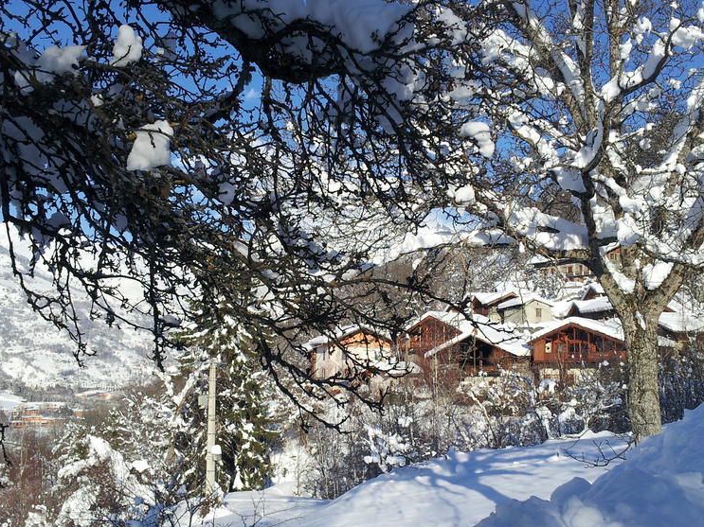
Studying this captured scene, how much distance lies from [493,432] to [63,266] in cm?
1841

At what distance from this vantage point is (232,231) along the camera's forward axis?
3226 millimetres

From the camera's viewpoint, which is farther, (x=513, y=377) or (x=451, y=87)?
(x=513, y=377)

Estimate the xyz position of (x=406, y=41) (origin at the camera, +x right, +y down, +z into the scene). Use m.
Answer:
(0.26, -1.06, 2.79)

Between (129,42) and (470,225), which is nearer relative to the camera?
(129,42)

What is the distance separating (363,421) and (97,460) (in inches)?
410

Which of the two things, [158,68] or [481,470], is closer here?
[158,68]

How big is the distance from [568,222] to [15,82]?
23.1ft

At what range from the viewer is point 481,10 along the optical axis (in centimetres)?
358

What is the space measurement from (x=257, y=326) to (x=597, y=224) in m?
5.90

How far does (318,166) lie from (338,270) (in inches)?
29.8

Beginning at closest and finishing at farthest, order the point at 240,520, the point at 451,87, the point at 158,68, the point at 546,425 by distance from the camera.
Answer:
the point at 158,68
the point at 451,87
the point at 240,520
the point at 546,425

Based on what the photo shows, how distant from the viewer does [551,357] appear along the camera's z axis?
27105mm

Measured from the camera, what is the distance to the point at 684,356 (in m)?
20.5

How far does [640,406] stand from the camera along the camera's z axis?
7674 mm

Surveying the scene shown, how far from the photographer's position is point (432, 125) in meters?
3.65

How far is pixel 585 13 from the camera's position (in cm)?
801

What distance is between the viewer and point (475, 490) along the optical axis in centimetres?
935

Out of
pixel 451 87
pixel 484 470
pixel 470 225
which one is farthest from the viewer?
pixel 484 470

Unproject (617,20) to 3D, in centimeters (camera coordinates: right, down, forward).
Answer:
(361, -330, 795)

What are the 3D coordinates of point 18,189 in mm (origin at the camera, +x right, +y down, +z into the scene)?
(-1602, -352, 2777)

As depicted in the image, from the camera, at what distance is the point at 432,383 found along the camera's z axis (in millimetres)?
23198

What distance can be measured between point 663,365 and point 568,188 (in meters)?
16.1
